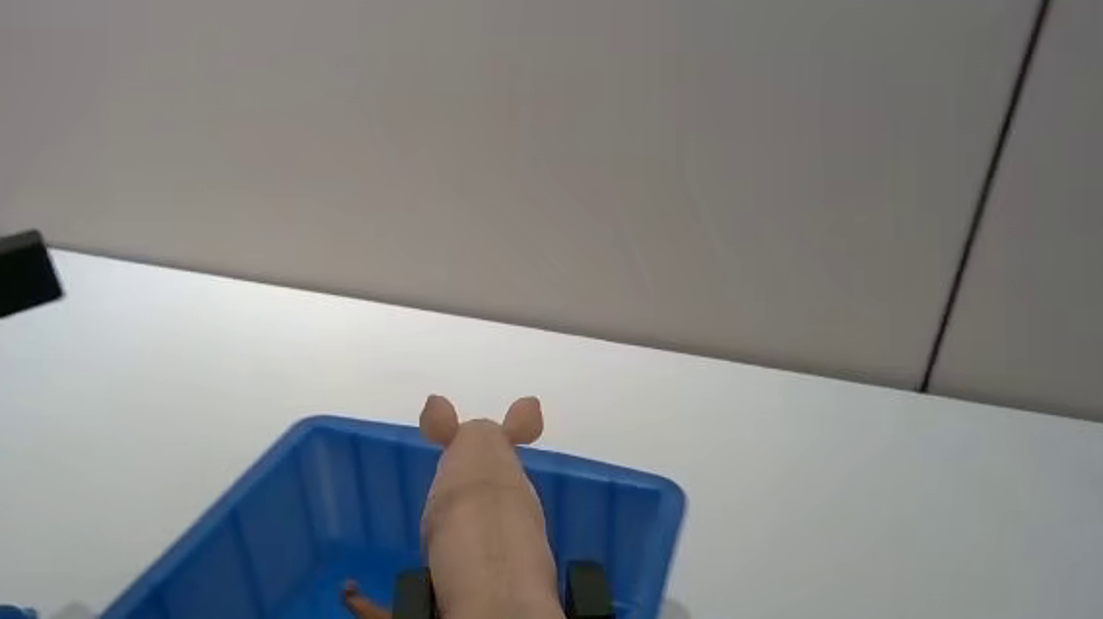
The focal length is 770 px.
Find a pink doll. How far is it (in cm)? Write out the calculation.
Location: (492, 550)
Opposite edges: (433, 576), (554, 565)
Size in the image = √((554 − 433)² + (576 − 565)²) = 121 px
Real size ≈ 2.5 cm
Distance = focal length × real size ÷ size in the image = 770 × 2.5 ÷ 121 = 15.9 cm
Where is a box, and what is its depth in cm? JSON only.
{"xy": [327, 455], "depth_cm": 36.1}
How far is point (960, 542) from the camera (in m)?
0.381
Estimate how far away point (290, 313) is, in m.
0.627
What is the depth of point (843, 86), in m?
0.438
